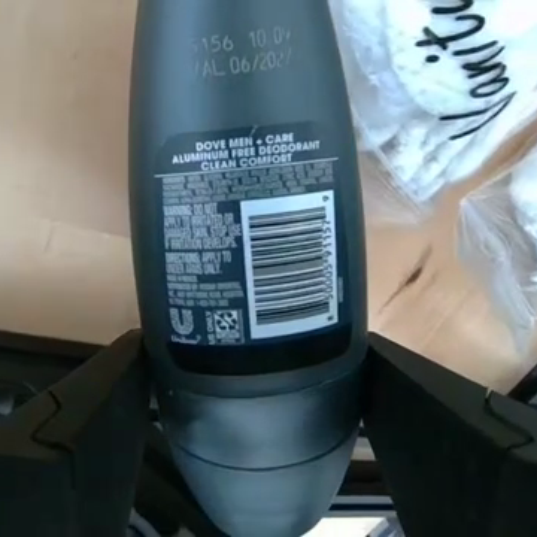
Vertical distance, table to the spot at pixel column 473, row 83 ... 2.8 centimeters
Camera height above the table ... 12.5 centimeters
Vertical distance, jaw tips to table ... 5.2 centimeters
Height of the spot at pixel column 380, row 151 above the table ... 1.6 centimeters
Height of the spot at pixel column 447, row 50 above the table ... 2.7 centimeters
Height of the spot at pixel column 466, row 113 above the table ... 2.6 centimeters
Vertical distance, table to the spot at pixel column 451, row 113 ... 2.5 centimeters
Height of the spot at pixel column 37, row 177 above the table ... 0.0 centimeters
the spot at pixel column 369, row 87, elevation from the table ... 2.0 centimeters
